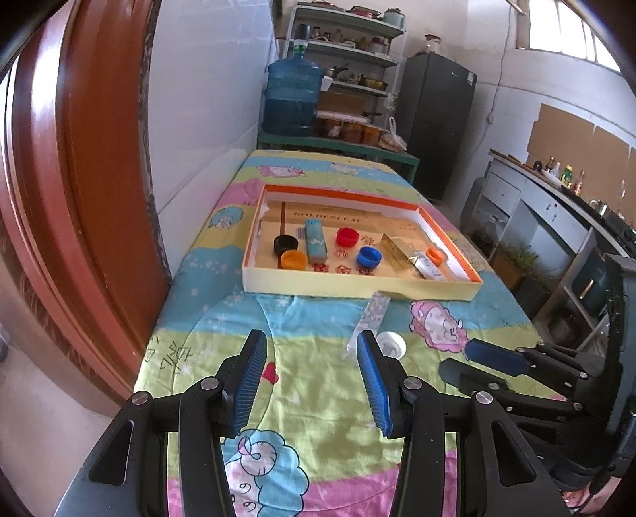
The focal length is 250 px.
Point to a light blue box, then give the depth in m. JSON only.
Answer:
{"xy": [316, 240], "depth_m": 0.309}

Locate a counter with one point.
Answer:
[556,191]

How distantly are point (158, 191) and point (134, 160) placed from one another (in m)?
0.054

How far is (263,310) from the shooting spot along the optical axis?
23.2 centimetres

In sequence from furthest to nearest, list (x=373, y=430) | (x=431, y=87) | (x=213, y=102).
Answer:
(x=431, y=87) > (x=213, y=102) > (x=373, y=430)

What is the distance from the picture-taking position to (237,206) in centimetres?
39.0

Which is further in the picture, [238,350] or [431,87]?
[431,87]

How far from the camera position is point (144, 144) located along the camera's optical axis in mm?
147

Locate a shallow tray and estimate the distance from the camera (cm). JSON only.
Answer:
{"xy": [357, 286], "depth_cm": 24.8}

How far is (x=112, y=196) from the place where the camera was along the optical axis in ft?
0.411

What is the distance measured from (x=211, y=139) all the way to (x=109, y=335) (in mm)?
313

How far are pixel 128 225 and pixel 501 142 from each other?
2.496 metres

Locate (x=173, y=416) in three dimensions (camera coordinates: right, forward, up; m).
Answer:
(-0.047, 0.063, -0.049)

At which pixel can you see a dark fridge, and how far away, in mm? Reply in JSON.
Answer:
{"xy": [437, 119], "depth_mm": 1670}

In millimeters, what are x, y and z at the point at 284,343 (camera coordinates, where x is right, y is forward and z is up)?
(-25, 207, -62)

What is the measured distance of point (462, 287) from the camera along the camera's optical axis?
0.879 ft

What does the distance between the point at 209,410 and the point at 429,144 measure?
240.7cm

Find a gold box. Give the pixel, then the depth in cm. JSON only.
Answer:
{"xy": [397, 248], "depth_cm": 32.5}

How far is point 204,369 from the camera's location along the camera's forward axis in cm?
17.1

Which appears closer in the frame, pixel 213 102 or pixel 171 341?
pixel 171 341

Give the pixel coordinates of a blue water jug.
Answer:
[293, 97]

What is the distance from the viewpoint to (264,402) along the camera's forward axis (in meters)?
0.162

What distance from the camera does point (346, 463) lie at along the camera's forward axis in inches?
5.20
